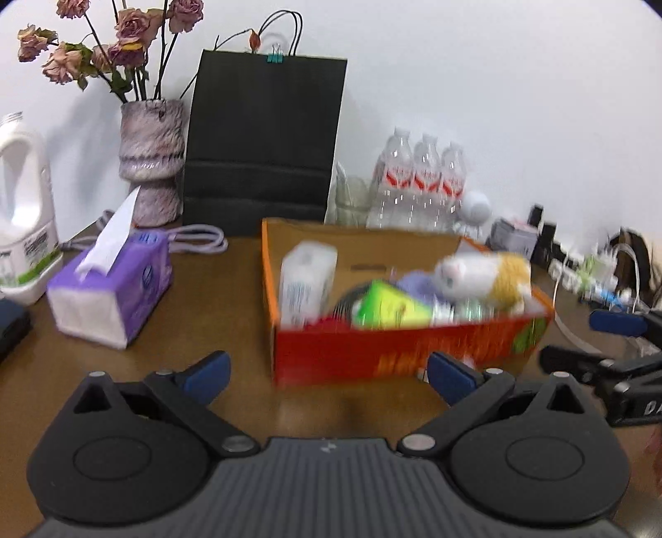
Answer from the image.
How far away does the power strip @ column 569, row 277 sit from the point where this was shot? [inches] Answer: 21.9in.
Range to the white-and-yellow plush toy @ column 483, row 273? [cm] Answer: 30.8cm.
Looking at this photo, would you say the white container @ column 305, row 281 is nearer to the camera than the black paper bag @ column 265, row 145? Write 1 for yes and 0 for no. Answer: 1
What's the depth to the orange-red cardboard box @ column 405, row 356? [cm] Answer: 25.9cm.
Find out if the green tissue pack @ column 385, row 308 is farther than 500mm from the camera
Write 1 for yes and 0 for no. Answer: 0
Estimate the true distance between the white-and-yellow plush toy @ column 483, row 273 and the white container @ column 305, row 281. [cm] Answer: 19.2cm.
